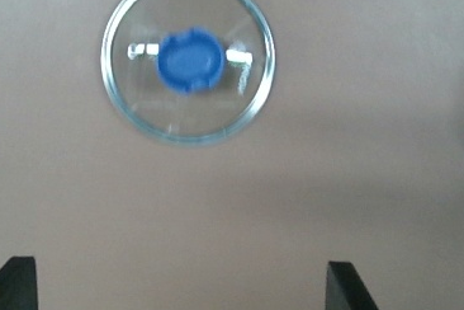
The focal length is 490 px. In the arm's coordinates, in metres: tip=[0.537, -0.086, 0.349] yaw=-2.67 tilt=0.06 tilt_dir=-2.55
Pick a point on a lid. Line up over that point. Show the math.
Lid: at (186, 56)
Where the gripper would land: (184, 137)
Error right in the picture ≈ 0.005 m
Error up in the picture ≈ 0.082 m
Picture right, in the arm's axes = (cos(yaw), sin(yaw)) = (cos(-2.67), sin(-2.67)) = (-0.891, -0.454)
Picture up, in the arm's axes = (-sin(yaw), cos(yaw)) = (0.454, -0.891)
Move = error right · picture right + error up · picture up = 0.005 · (-0.891, -0.454) + 0.082 · (0.454, -0.891) = (0.033, -0.075) m
Target = tip + move = (0.537, -0.086) + (0.033, -0.075) = (0.570, -0.161) m
Distance to move = √(0.033² + (-0.075)²) = 0.082 m
Lined up to begin with (within 0.02 m)? 0.082 ≥ 0.02, so no
